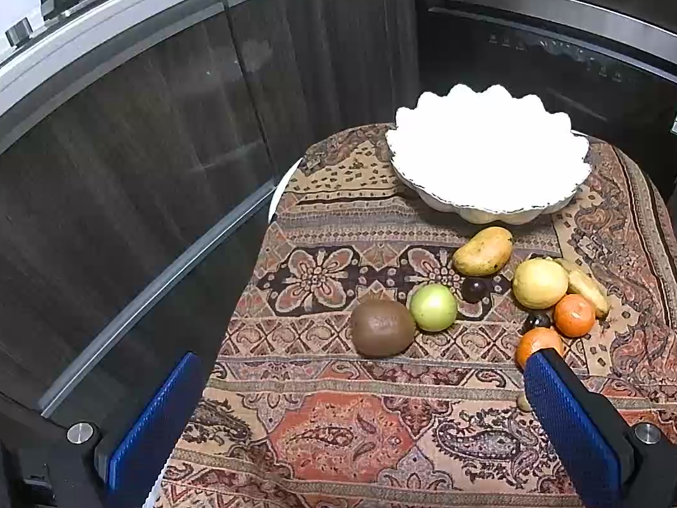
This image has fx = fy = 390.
1. Answer right or left: where is the patterned cloth @ (330, 480) relative to the white scalloped bowl @ (490, 155) in the photo?
left
2. If the robot picked up the green apple, which horizontal direction would it need to carry it to reach the patterned cloth @ (330, 480)?
left
3. If someone slid the patterned cloth @ (330, 480) over to the green apple, would it travel up or down in the frame?
up
4. Is the width of the green apple greater than 3 cm? Yes or no?
yes
5. For the white scalloped bowl @ (490, 155) to reach the patterned cloth @ (330, 480), which vertical direction in the image does it need to move?
down
